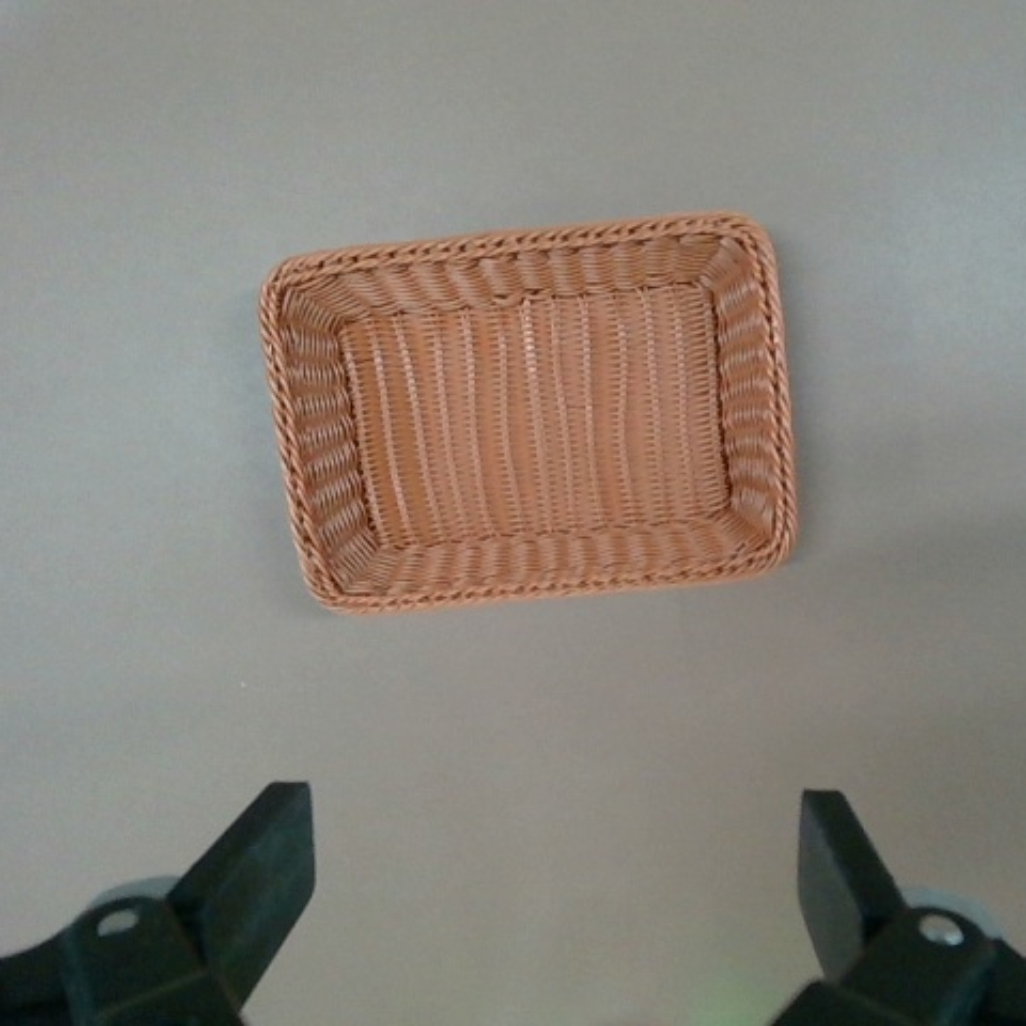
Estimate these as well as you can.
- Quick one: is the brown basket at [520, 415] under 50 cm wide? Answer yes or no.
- Yes.
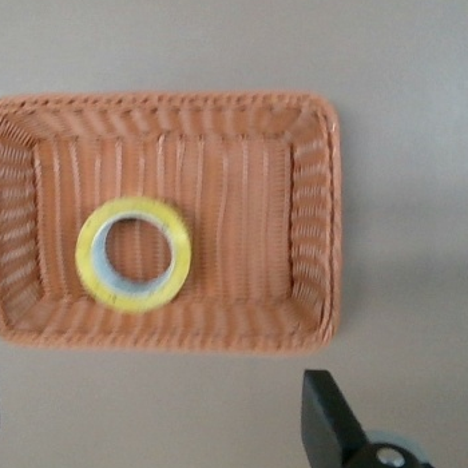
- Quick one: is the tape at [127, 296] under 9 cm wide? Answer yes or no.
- No.
